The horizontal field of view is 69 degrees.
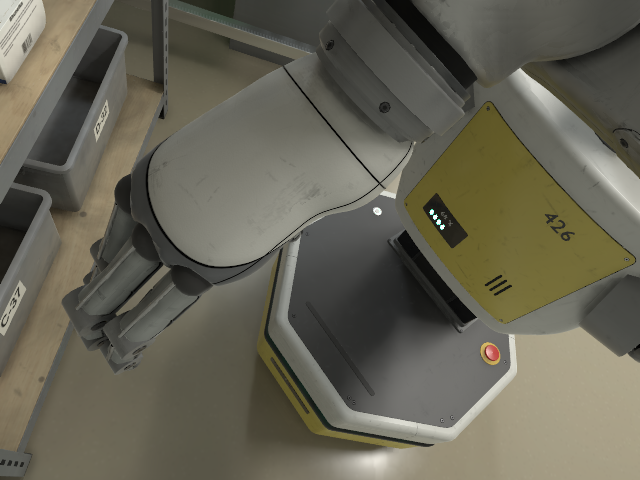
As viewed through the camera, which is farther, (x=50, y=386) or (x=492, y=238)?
(x=50, y=386)

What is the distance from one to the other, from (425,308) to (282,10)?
96.5 centimetres

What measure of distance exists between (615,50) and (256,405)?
101.3cm

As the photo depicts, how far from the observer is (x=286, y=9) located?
1.367 m

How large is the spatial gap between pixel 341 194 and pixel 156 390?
96.6cm

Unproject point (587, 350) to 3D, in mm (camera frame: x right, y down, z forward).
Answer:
(791, 327, 1379)

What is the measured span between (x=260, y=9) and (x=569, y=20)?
138.9 centimetres

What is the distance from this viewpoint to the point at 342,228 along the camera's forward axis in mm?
1019

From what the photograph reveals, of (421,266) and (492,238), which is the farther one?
(421,266)

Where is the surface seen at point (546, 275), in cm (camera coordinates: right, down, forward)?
(25.4, 4.0, 52.4)

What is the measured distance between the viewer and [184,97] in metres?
1.377

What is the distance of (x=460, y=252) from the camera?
1.989ft

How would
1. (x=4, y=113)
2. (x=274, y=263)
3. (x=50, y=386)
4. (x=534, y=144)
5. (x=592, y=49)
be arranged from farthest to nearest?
(x=274, y=263) > (x=50, y=386) > (x=4, y=113) > (x=534, y=144) > (x=592, y=49)

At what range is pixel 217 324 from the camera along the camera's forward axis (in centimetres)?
110.7

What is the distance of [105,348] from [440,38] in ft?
0.657

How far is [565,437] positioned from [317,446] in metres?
0.682

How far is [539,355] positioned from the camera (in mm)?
1324

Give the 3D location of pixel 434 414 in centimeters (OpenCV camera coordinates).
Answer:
(21.8, 33.2, 88.8)

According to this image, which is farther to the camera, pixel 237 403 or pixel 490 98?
pixel 237 403

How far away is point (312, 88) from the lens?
6.99 inches

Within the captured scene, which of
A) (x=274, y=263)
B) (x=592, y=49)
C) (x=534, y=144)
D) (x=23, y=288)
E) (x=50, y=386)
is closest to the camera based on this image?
(x=592, y=49)

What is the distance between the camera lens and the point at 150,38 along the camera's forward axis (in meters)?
1.441

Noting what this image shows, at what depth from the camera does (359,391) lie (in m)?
0.868
